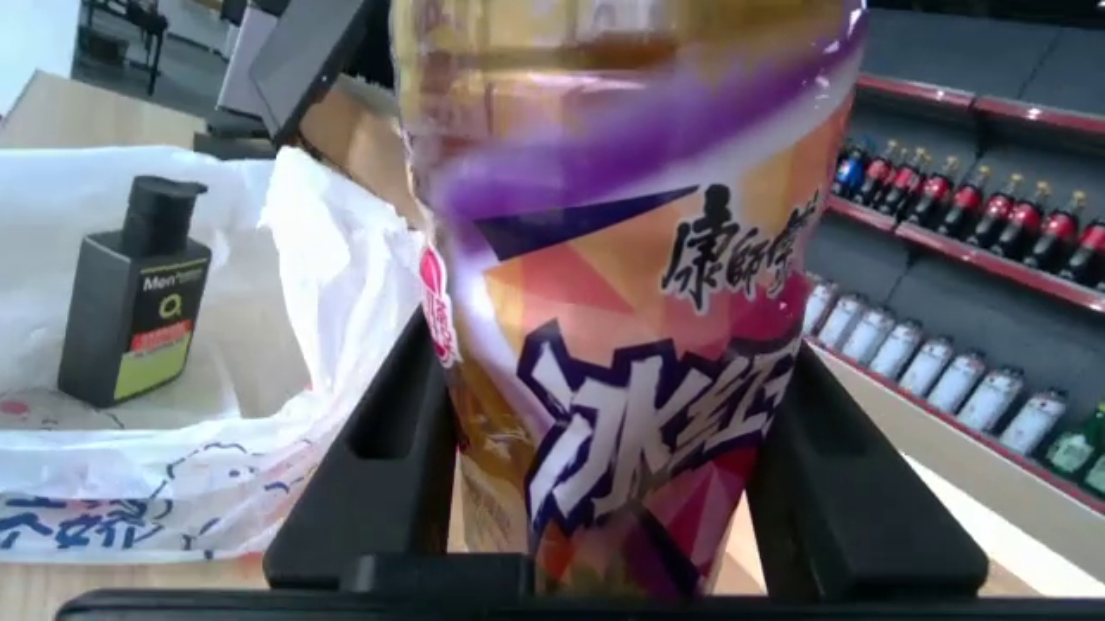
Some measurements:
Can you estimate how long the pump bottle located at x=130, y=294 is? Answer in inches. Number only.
5.3
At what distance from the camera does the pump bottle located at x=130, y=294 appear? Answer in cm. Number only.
30.3
